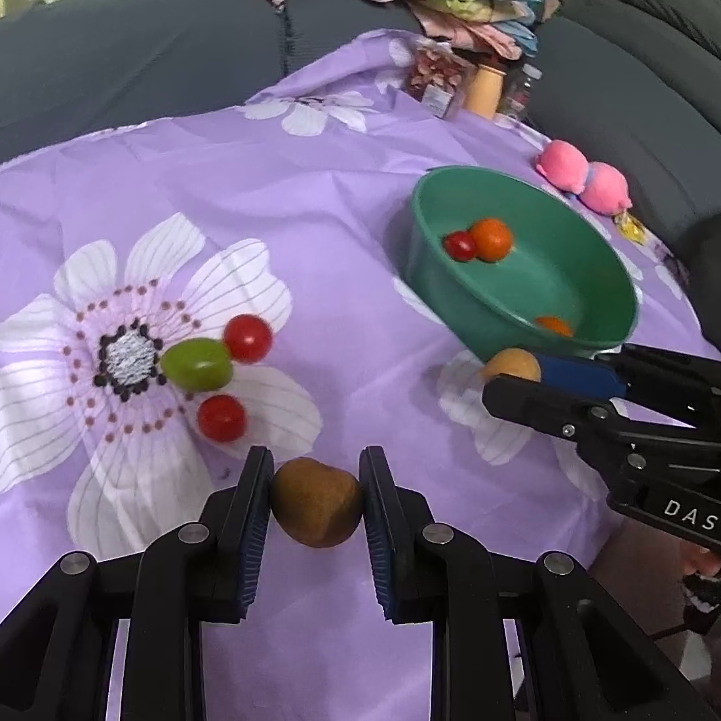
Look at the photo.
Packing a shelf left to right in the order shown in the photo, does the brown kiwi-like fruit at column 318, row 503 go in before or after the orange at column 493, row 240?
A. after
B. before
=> B
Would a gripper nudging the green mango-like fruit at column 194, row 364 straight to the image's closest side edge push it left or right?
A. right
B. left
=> B
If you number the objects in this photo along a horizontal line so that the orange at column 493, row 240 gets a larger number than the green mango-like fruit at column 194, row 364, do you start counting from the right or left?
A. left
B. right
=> A
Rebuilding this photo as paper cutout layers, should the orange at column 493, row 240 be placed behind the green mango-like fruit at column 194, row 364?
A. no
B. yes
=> B
